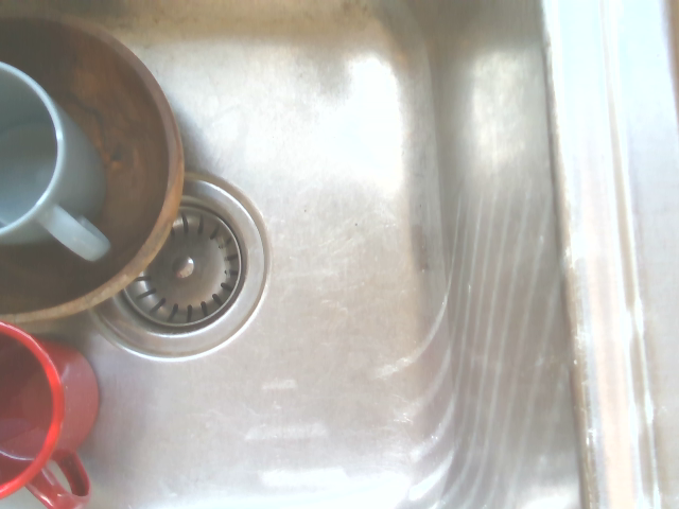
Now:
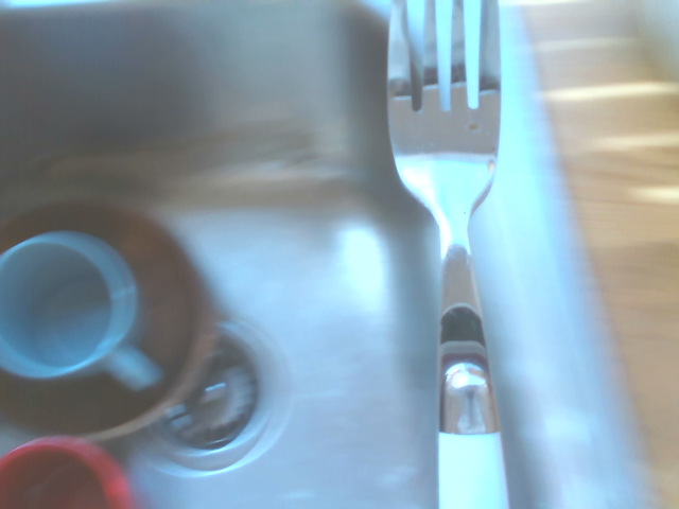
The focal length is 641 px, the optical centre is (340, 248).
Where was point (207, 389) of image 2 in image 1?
[185, 260]
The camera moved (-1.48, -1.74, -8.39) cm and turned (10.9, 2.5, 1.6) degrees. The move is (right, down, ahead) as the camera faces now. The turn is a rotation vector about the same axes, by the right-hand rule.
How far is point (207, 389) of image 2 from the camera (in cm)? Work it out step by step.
In image 1: (185, 260)
Lens distortion: small
Corrected for the turn = (185, 260) rotated by (-10.9, -2.5, -1.6) degrees = (153, 390)
Shift in x = 153 - 207 = -54 px
Pixels from centre = 153 - 340 = -187 px
Depth = (focal length * move right - pixels from centre * move ahead) / shift = (641 * (-1.48) - (-187) * (-8.39)) / (-54) = (-948.68 - 1568.93) / (-54) = -2517.61 / (-54) = 46.6 cm
